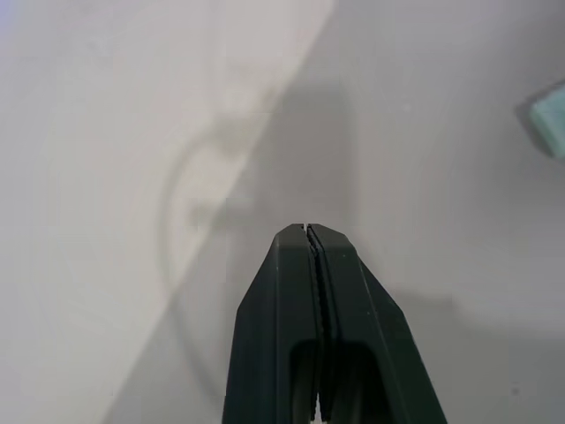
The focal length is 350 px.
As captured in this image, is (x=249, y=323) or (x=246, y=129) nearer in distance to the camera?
(x=249, y=323)

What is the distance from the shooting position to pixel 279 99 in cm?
19.8

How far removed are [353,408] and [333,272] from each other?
2.5 cm

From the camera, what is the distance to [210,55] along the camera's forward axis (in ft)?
0.724

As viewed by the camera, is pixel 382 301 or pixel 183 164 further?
pixel 183 164

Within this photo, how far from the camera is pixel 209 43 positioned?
8.75 inches

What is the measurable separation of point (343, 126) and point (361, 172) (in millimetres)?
28

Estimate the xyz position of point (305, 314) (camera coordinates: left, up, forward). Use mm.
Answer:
(-4, -18, 62)

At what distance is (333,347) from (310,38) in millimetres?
189

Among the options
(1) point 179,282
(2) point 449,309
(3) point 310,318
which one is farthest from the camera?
(1) point 179,282

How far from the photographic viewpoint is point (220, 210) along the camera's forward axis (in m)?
0.194

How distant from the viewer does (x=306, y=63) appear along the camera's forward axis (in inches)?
7.77

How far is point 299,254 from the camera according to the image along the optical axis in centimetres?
7.6

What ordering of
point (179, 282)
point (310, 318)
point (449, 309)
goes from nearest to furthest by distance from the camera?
point (310, 318) < point (449, 309) < point (179, 282)

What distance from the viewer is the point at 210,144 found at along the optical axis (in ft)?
0.689

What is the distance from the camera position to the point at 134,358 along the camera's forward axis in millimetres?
192

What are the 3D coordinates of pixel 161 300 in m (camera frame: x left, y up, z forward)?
(0.068, -0.049, 0.195)

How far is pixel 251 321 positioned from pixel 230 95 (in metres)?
0.175

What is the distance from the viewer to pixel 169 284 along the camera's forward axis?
0.642ft

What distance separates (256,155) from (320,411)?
14.4 centimetres

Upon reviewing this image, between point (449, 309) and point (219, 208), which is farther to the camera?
point (219, 208)

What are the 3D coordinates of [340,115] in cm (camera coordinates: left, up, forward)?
(-3.1, 5.1, 18.1)
